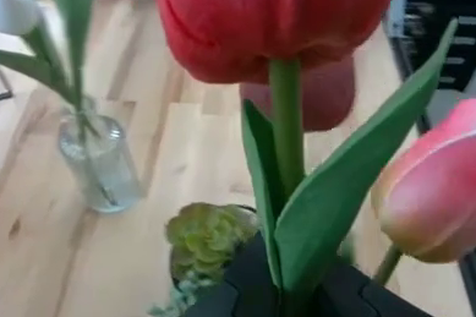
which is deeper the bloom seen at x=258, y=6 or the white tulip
The white tulip is further away.
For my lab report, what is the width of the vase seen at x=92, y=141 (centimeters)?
5.7 cm
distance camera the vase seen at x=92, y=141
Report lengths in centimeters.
Depth: 36.9 cm.
